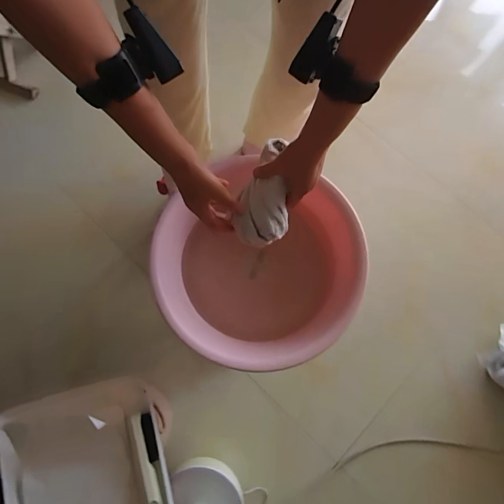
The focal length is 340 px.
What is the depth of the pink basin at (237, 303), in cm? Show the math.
Opposite edges: (149, 274), (366, 274)
Real size ≈ 41.9 cm
Size in the image = 366 − 149 = 217 px
Depth = focal length × real size / size in the image = 340 × 41.9 / 217 = 65.6 cm
